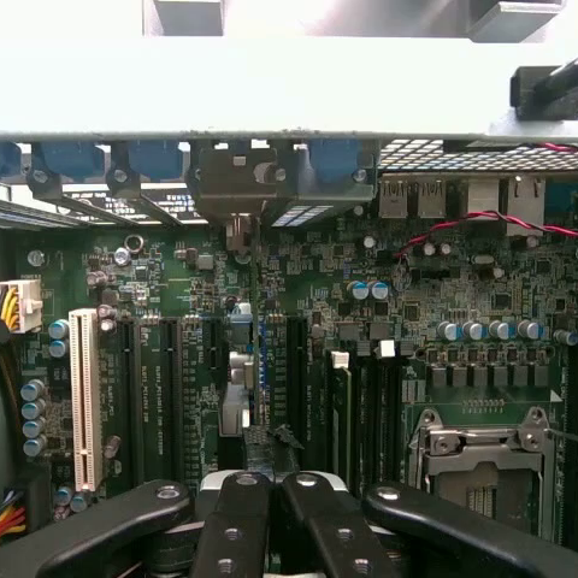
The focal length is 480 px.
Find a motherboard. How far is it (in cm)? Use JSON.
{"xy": [384, 355], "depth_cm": 21.8}
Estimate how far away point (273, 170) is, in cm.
11.8
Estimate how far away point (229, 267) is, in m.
0.232
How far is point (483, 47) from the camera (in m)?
0.081
